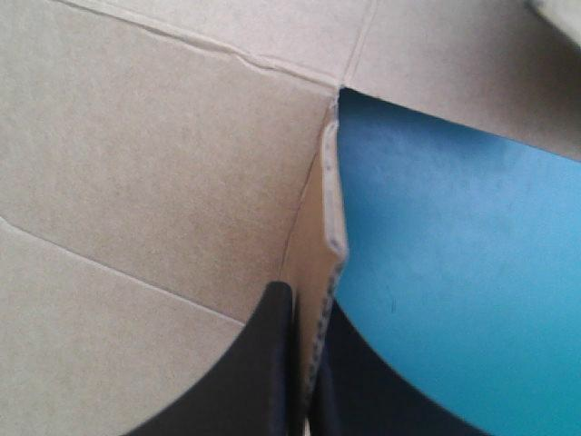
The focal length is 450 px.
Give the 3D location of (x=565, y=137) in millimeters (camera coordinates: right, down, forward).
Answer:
(116, -25, 190)

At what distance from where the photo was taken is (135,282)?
0.216 m

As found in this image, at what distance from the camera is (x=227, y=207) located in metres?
0.207

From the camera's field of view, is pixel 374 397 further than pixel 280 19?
No

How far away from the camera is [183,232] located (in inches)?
8.29

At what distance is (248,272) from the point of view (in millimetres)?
210

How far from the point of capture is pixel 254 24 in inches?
7.71

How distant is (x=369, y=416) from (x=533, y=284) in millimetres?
168

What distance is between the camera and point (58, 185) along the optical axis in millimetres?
213

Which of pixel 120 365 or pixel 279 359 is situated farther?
pixel 120 365

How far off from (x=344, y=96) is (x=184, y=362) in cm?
14.7

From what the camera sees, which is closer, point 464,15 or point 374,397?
point 374,397

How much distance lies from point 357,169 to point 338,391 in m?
0.138

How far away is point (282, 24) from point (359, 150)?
6.4 cm

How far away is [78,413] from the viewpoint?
0.741 ft

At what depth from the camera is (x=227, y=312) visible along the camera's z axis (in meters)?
0.214

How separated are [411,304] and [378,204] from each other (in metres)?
0.049

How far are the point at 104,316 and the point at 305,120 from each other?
0.135 meters

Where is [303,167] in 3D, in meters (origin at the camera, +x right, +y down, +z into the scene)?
(0.006, -0.013, 0.202)

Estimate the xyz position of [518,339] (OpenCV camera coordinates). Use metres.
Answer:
(0.103, 0.064, 0.204)

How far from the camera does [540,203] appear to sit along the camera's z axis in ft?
0.639
